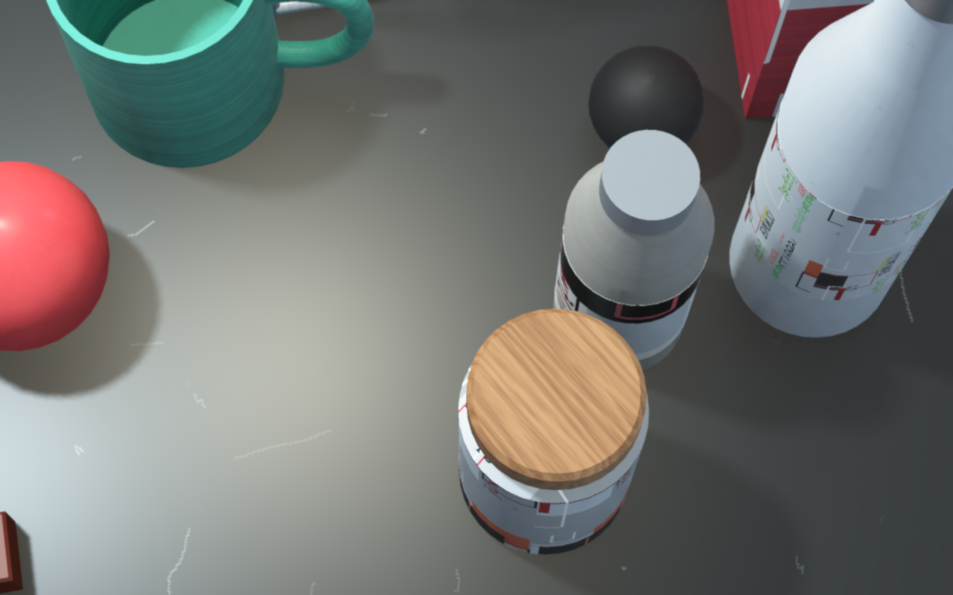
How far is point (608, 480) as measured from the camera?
58.5 centimetres

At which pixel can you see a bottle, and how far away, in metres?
(637,242), 0.586 metres

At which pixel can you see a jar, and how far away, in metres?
(550, 430), 0.571 metres

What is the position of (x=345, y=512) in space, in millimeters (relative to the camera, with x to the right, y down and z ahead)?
(-47, 76, 667)

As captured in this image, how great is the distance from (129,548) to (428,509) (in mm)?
106

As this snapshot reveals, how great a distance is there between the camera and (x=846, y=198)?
0.57 meters

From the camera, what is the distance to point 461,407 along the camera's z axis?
593 mm

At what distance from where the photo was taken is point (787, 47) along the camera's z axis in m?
0.66

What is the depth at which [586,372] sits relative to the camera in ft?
1.89

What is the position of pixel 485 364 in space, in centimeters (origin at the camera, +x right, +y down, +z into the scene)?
(0.3, 2.1, 57.8)

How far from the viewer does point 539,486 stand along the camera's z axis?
57.5cm

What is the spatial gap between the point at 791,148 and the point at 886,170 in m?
0.04

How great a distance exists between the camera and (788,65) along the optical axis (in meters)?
0.68

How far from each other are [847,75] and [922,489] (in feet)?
0.63

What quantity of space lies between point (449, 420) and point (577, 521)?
82 mm

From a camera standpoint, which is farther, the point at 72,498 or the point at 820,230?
the point at 72,498

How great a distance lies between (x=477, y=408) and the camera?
57.3 centimetres

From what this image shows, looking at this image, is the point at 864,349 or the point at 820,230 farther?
the point at 864,349

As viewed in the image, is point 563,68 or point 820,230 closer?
point 820,230
